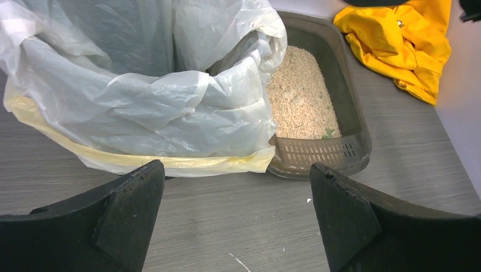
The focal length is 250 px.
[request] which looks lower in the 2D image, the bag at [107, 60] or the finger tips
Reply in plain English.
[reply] The finger tips are lower in the 2D image.
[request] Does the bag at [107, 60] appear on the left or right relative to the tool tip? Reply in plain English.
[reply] I'm going with left.
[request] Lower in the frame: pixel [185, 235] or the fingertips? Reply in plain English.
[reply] Pixel [185, 235] is lower in the frame.
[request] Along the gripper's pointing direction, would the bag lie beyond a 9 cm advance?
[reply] Yes.
